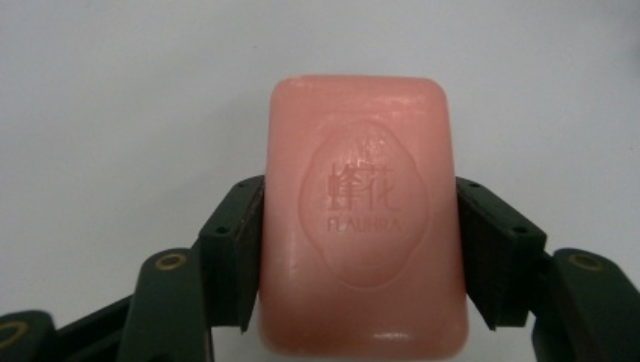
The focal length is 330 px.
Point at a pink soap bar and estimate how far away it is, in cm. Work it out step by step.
Pixel: (363, 297)
Opposite edges: (264, 217), (456, 217)
Apparent size = 456 - 264 = 192 px
Actual size ≈ 4.9 cm
Depth = focal length · actual size / apparent size = 330 · 4.9 / 192 = 8.4 cm
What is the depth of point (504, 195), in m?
0.134
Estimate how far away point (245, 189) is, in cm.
8.9
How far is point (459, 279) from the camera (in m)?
0.081
